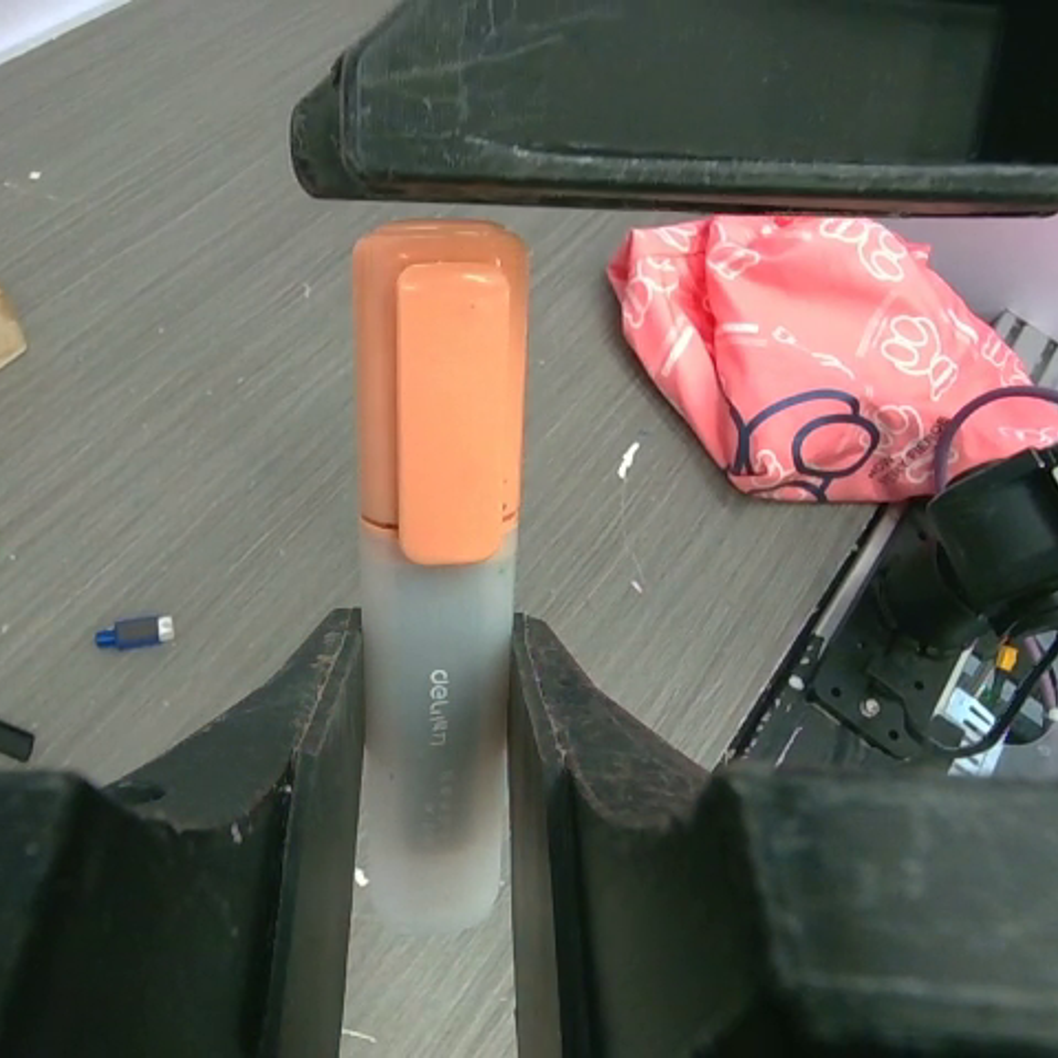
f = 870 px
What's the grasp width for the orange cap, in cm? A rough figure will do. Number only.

2

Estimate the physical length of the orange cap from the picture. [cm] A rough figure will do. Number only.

5

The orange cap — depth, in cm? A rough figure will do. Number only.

11

